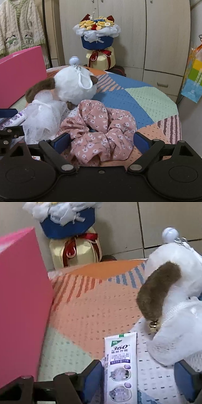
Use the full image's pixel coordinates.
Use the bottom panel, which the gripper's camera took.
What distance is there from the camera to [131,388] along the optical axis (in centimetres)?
13.4

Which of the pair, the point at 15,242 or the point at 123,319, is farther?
the point at 123,319

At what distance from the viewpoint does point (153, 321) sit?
158mm

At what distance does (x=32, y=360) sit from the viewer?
17.6cm

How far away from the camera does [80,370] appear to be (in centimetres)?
17.5

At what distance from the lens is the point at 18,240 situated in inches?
7.75

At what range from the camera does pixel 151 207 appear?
0.841m

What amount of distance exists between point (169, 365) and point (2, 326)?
0.137 metres

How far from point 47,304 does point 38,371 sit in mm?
103

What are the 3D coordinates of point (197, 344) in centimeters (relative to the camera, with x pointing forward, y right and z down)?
(13.4, 7.1, 3.1)

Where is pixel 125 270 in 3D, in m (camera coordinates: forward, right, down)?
(0.369, 0.045, -0.061)

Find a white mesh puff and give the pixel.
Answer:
[193,325]

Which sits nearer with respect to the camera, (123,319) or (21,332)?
(21,332)

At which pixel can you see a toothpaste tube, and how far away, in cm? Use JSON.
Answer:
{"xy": [121, 374], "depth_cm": 14.7}

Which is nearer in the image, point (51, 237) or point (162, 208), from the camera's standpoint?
point (51, 237)

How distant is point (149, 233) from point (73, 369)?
2.831ft

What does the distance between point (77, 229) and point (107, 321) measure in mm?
499

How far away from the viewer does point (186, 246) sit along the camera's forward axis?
0.647 ft

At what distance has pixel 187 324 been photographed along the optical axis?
142 mm
